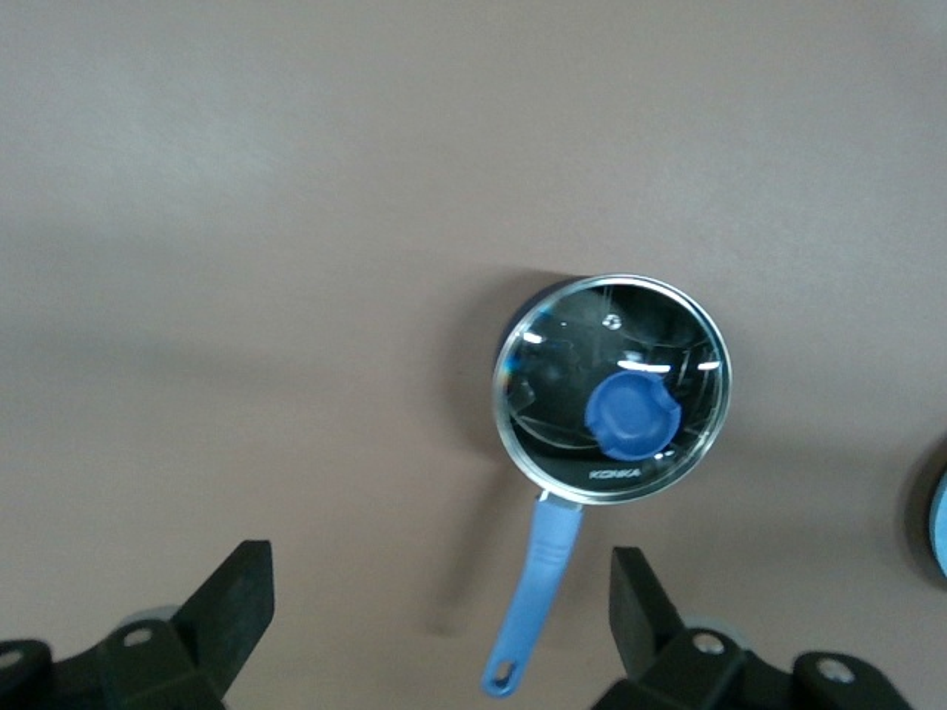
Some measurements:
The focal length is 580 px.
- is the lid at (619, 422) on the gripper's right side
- yep
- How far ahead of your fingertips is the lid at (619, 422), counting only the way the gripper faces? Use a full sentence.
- Moving straight along its axis, the tool tip reaches the level of the lid at (619, 422) after 203mm.
